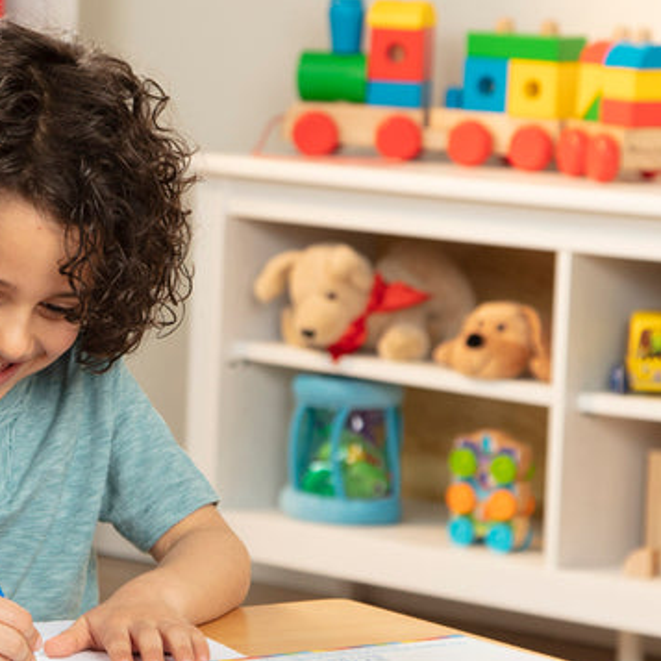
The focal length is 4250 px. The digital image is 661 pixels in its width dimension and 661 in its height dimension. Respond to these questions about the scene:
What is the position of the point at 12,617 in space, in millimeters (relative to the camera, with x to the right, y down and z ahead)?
(-169, 153, 2258)

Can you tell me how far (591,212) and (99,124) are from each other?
286 cm

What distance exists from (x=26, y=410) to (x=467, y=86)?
3.38 m

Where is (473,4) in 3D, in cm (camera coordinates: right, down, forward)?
(21, -49, 636)

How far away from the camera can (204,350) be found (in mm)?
6253

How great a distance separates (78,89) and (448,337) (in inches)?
139

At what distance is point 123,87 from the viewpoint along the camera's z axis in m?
2.76

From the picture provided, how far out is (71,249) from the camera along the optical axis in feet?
8.59

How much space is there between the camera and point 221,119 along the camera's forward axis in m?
6.84

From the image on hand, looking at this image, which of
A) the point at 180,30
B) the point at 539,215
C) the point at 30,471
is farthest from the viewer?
the point at 180,30

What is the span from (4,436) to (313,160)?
3.39 m

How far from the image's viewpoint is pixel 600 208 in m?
5.45

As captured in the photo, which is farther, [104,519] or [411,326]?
[411,326]

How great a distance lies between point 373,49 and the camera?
626 cm

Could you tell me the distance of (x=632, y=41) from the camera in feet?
19.4

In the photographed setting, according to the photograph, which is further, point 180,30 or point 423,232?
point 180,30

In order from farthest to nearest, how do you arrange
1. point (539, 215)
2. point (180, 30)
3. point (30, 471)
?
point (180, 30)
point (539, 215)
point (30, 471)

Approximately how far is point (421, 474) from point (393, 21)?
773mm

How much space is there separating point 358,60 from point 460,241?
0.31 m

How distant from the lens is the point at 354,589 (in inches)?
264

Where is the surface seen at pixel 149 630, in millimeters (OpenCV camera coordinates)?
(-101, 168, 2378)

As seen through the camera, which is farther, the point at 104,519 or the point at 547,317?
the point at 547,317

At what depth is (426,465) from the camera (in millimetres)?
6574
